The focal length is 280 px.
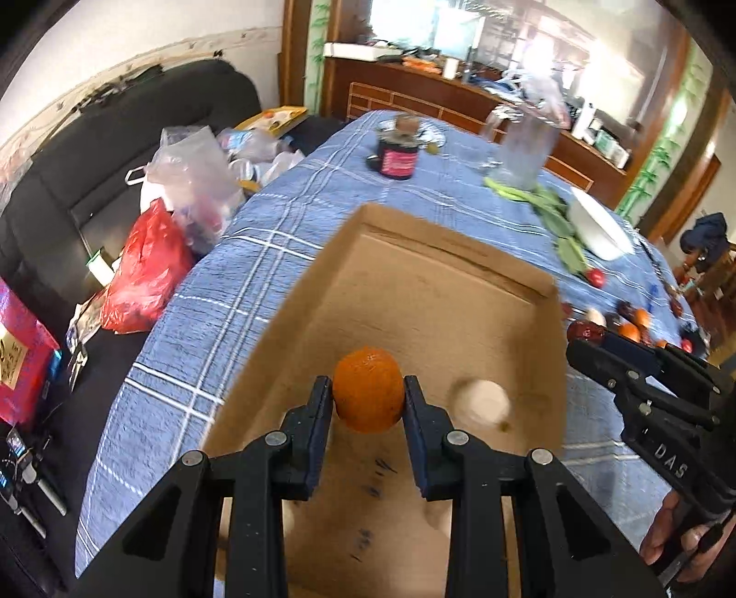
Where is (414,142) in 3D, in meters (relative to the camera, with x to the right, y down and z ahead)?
(0.061, -0.214, 0.314)

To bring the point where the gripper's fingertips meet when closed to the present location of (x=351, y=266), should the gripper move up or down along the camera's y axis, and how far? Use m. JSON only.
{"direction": "up", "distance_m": 0.073}

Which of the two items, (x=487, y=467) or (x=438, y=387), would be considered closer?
(x=487, y=467)

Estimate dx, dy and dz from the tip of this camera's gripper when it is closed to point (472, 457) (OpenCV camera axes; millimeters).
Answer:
(29, 5, -65)

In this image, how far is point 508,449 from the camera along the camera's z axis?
0.17m

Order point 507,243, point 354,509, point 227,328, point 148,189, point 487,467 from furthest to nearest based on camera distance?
point 148,189 → point 507,243 → point 227,328 → point 354,509 → point 487,467

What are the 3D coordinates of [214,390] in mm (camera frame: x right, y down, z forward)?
(-103, 55, 166)

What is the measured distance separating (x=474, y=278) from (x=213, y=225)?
0.58 metres

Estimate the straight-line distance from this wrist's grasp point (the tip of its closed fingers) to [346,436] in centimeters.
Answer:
6.0

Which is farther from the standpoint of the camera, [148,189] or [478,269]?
[148,189]

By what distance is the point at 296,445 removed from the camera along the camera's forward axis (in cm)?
7.4

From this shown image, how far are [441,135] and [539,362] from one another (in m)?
0.46

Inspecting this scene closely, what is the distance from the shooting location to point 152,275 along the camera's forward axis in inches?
17.17

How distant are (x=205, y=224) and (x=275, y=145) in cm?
39.5

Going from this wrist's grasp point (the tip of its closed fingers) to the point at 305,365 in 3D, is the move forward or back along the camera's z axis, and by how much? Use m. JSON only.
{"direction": "forward", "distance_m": 0.062}

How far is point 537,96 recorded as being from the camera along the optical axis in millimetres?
626

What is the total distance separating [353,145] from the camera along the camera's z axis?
377 millimetres

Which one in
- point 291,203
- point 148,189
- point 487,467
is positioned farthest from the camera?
point 148,189

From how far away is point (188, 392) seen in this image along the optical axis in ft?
0.52

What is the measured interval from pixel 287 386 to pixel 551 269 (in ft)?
0.98

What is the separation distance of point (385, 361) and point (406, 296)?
136 millimetres

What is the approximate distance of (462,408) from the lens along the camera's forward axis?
0.16 m

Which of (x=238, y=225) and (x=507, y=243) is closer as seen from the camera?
(x=238, y=225)

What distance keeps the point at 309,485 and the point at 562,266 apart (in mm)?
372

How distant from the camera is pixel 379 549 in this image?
127 millimetres

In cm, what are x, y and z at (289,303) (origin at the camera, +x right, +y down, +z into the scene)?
(-5.1, -0.4, 18.0)

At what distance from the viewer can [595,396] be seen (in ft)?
0.68
